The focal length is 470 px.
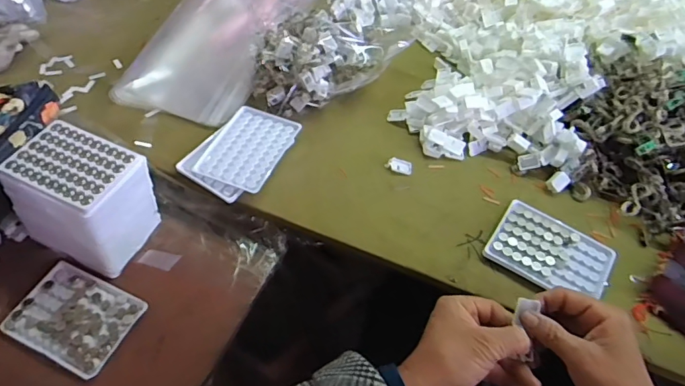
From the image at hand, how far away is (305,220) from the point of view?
56.8 cm

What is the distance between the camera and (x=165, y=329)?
0.515 metres

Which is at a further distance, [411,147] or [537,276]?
[411,147]

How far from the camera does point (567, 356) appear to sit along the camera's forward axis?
0.382 m

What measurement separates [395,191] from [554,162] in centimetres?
21.3

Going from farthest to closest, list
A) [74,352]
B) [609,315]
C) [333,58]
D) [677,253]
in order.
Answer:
[333,58] > [677,253] > [74,352] > [609,315]

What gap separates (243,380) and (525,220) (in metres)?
0.742

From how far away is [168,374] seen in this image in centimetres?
48.5

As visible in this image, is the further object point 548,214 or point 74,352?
point 548,214

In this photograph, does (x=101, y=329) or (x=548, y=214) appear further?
(x=548, y=214)

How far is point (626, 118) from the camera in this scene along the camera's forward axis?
1.977 feet

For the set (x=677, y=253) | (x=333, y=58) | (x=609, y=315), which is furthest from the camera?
(x=333, y=58)

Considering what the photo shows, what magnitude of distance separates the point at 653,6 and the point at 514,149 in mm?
295

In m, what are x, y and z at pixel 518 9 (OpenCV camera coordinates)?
(0.280, -0.292, 0.756)

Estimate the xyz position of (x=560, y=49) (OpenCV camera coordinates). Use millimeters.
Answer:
(297, -196, 646)

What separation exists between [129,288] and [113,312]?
32 mm

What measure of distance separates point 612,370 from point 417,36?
23.28 inches

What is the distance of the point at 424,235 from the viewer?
57.4 cm

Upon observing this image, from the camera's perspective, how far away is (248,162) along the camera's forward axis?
604 millimetres

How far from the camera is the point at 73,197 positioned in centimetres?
48.8

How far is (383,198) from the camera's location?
0.594 metres

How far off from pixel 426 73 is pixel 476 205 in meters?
0.245

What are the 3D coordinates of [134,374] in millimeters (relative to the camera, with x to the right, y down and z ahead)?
(-214, 187, 488)
